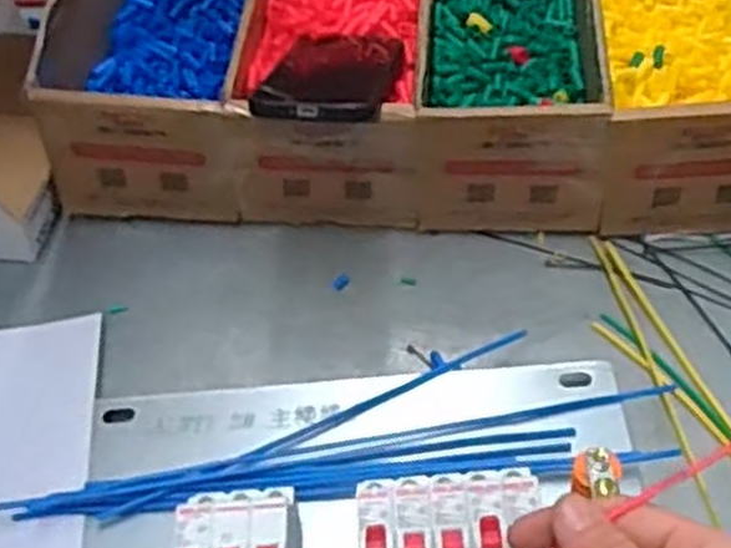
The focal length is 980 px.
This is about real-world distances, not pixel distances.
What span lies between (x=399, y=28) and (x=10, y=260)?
329 mm

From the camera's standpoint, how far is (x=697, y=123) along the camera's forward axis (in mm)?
608

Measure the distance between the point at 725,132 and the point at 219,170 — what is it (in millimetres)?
335

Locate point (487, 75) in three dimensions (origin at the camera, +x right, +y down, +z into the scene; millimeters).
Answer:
(97, -156, 748)

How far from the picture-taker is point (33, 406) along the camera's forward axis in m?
0.597

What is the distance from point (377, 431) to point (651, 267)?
23.3 centimetres

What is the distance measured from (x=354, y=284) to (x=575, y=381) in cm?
16.6

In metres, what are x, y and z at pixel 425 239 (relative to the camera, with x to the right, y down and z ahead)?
(0.045, -0.026, 0.697)

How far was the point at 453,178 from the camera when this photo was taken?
0.656m

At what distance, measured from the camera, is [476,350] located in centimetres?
62.8

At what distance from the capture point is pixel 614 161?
63.1 cm

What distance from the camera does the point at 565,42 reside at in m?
0.766

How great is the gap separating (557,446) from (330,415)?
0.436ft

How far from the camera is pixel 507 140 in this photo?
0.619 meters

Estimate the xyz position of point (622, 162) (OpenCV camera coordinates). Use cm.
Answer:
(17.1, -7.4, 63.1)

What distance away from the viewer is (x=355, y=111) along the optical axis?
591 mm

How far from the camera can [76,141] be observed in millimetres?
655
